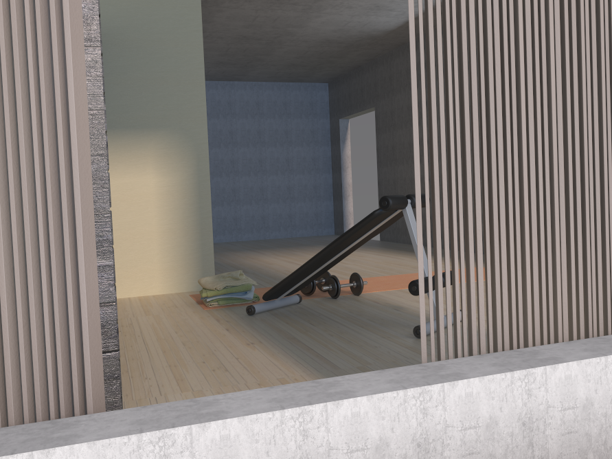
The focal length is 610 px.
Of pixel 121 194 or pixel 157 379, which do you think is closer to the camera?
pixel 157 379

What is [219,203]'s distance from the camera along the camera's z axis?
413 inches

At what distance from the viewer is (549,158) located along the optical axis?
2001 mm

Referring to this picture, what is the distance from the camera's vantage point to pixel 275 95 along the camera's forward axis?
35.2 feet

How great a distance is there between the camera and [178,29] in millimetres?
5008

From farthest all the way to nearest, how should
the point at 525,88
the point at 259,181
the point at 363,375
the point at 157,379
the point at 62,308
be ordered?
the point at 259,181, the point at 157,379, the point at 525,88, the point at 363,375, the point at 62,308

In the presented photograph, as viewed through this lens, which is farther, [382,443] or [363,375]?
[363,375]

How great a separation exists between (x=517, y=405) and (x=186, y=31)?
14.0 feet

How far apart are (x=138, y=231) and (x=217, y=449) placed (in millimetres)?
3760

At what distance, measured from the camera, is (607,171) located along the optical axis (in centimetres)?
206

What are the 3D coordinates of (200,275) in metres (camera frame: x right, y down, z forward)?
(-0.89, 0.39, 5.15)

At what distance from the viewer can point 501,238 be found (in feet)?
6.29

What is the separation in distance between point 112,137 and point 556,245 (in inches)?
150

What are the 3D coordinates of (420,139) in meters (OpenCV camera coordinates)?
(1.52, -1.20, 8.08)

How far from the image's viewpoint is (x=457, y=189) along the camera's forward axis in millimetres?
1879

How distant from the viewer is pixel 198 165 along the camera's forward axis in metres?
5.11

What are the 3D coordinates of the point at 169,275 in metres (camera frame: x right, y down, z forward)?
(-1.13, 0.38, 5.07)

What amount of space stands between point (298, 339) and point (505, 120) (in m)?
1.78

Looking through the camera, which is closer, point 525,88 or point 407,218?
point 525,88

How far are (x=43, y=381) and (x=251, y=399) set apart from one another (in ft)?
1.68

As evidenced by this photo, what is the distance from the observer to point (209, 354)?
10.0 ft

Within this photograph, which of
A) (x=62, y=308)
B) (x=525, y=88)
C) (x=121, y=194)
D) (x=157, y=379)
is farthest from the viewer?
(x=121, y=194)

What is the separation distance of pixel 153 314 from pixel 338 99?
7.21 m
